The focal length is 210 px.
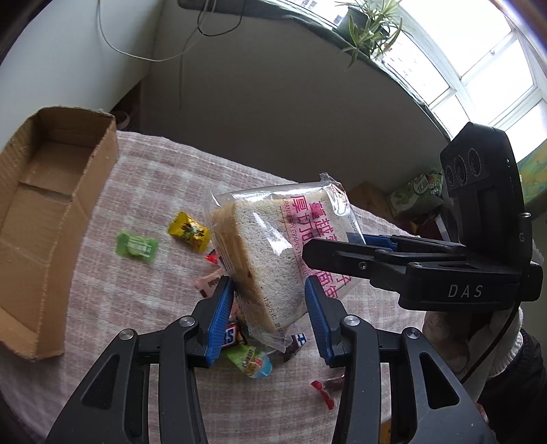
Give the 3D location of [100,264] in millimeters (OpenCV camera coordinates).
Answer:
(-174, 38, 163)

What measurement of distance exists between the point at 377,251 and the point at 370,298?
24.6cm

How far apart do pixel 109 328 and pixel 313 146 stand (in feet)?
2.526

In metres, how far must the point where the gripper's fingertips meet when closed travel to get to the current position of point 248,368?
0.109

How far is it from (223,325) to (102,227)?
18.9 cm

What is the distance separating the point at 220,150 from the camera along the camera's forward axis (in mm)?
756

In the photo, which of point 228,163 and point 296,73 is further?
point 296,73

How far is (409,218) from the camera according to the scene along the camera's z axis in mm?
866

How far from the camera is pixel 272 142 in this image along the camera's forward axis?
71.5 cm

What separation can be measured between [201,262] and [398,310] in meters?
0.353

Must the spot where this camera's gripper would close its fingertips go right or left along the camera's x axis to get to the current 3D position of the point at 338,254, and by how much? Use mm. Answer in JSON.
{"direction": "right", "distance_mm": 39}

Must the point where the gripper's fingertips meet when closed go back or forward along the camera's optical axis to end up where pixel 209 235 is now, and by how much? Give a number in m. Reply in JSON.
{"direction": "forward", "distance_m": 0.089}

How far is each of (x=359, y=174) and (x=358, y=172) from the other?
18mm

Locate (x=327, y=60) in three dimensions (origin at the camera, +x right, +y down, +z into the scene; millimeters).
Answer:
(158, -455, 424)

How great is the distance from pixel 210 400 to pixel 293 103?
70.8 centimetres

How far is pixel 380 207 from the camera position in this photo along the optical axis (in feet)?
2.814

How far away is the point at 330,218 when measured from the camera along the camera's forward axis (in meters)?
0.150

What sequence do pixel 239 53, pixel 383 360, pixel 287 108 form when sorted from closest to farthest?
pixel 383 360
pixel 239 53
pixel 287 108

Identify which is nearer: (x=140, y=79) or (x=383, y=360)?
(x=383, y=360)

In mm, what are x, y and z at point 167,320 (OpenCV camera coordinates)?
(-101, 91, 176)

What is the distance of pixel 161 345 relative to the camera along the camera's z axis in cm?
6.1

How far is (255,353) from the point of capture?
189 mm

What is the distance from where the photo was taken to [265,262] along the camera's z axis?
0.113 m

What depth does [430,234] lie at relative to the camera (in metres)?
0.739

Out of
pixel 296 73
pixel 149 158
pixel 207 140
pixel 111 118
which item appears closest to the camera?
pixel 111 118

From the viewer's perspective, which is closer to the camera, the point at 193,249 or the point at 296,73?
the point at 193,249

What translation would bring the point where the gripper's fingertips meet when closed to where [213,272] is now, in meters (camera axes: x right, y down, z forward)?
(-0.059, 0.013, 0.085)
